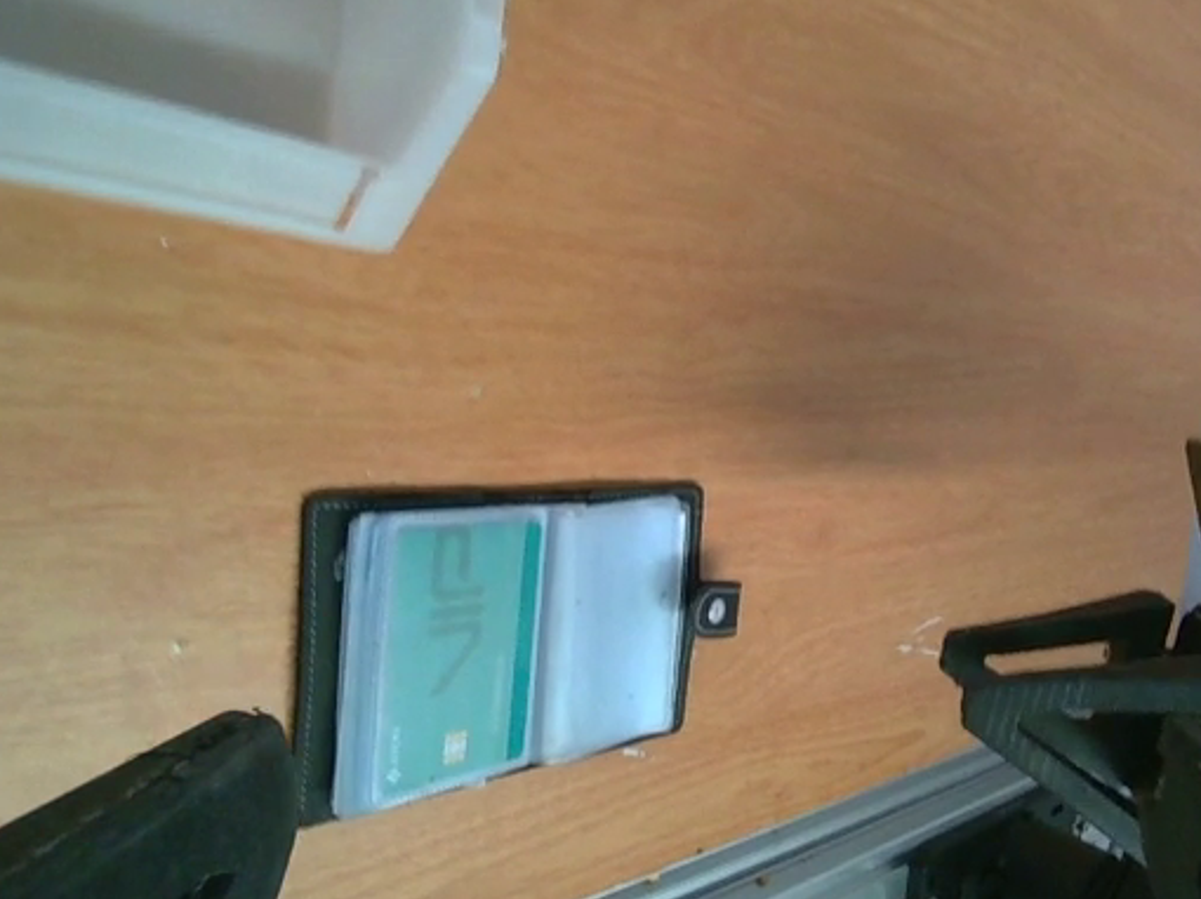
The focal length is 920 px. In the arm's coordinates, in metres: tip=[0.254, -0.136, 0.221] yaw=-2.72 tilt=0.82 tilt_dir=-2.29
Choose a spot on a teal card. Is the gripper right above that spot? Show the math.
Teal card: pixel (460, 577)
Going straight down, the gripper lands at: (171, 481)
Offset right in the picture: about 0.078 m
Offset up in the picture: about -0.038 m
Picture right, in the arm's axes = (cos(yaw), sin(yaw)) = (cos(-2.72), sin(-2.72)) = (-0.912, -0.409)
Picture up, in the arm's axes = (-sin(yaw), cos(yaw)) = (0.409, -0.912)
Move = offset right * picture right + offset up * picture up = 0.078 * (-0.912, -0.409) + (-0.038) * (0.409, -0.912) = (-0.087, 0.003) m
Goal = tip + move = (0.254, -0.136) + (-0.087, 0.003) = (0.167, -0.133) m
Length of the move = sqrt((-0.087)^2 + 0.003^2) = 0.087 m
Lined up (within 0.02 m)? 0.087 >= 0.02, so no
